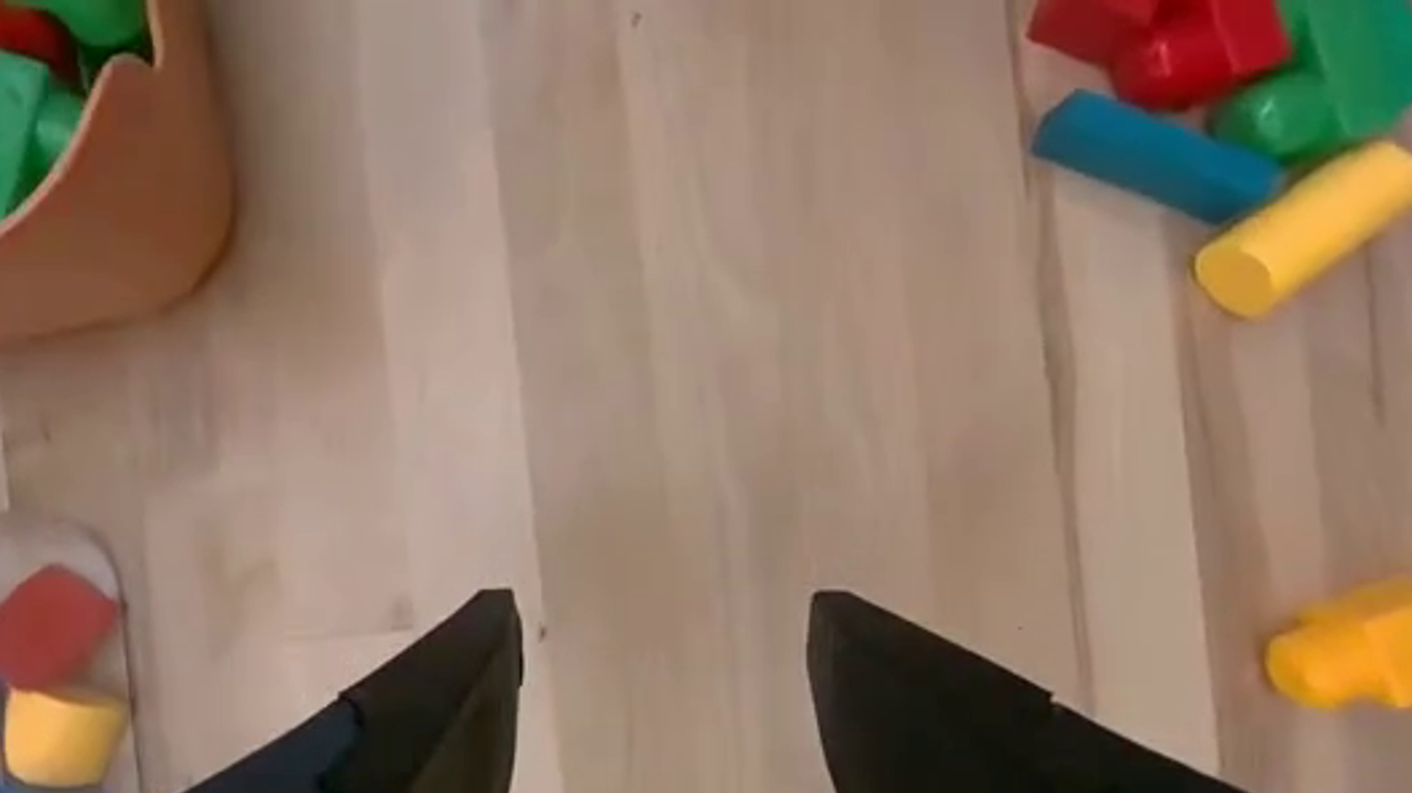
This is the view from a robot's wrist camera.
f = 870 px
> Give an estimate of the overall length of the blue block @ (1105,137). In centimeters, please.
7.8 cm.
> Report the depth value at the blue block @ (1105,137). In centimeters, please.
28.8 cm.
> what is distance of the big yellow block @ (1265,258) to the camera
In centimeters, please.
27.8 cm.
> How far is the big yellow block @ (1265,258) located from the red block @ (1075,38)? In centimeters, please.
9.9 cm.
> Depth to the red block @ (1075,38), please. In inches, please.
11.8 in.
